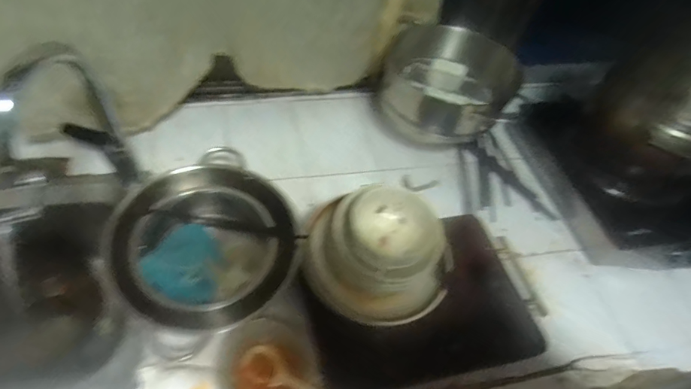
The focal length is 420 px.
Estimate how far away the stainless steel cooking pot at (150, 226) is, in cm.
67.4
